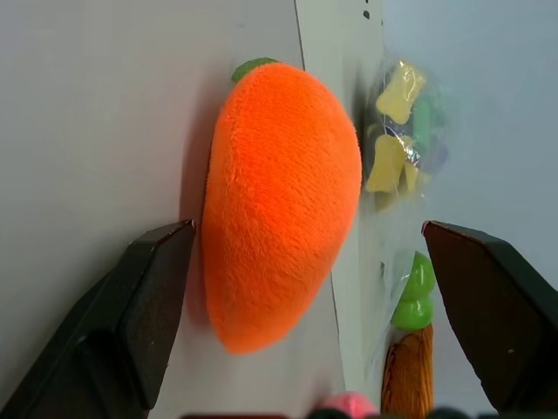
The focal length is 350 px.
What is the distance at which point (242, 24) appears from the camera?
0.145 metres

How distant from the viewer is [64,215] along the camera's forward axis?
8.0 centimetres

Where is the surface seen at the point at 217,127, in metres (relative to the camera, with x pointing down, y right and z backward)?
(-0.027, -0.019, -0.108)

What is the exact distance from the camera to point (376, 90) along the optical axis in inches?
12.58

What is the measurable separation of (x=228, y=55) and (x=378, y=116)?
21.1 centimetres

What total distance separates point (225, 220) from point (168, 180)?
0.023 m

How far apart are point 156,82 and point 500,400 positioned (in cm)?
11.8

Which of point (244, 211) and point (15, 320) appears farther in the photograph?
point (244, 211)

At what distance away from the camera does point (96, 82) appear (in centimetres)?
8.6

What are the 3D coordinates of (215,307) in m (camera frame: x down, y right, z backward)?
(0.029, -0.019, -0.106)

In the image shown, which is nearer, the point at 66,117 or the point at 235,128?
the point at 66,117

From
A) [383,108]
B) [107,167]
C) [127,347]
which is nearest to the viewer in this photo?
[127,347]

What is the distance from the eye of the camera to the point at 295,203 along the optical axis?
0.100 m

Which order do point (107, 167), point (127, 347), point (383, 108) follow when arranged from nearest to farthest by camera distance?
point (127, 347), point (107, 167), point (383, 108)

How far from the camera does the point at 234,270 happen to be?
100 millimetres

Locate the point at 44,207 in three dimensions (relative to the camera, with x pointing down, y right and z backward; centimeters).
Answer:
(-0.1, -5.2, -7.6)

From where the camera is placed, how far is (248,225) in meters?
0.097

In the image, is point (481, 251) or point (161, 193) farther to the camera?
point (161, 193)

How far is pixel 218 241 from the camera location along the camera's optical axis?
0.101 metres

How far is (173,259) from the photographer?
8.3 cm

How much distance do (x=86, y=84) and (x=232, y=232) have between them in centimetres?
5.3

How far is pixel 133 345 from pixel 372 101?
1.005 feet

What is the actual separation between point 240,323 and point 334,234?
40 millimetres
